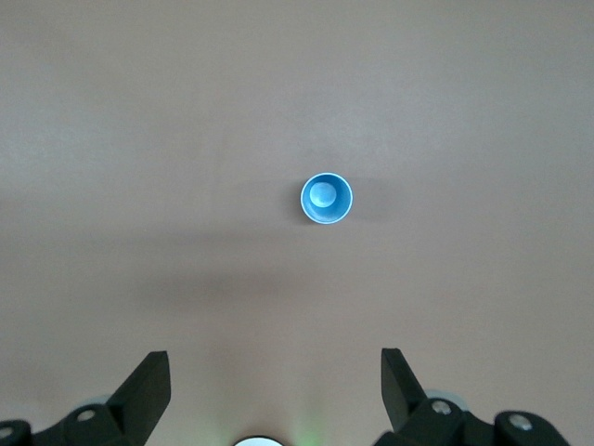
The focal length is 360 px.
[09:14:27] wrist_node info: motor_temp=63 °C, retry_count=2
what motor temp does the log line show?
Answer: 63 °C
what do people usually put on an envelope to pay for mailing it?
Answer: a postage stamp
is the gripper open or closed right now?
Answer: it's open
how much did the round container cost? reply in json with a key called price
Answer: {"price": "can't tell from the photo"}
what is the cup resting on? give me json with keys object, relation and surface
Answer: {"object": "cup", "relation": "on", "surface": "plain greyish surface"}
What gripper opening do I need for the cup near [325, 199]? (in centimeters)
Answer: 9.0 centimetres.
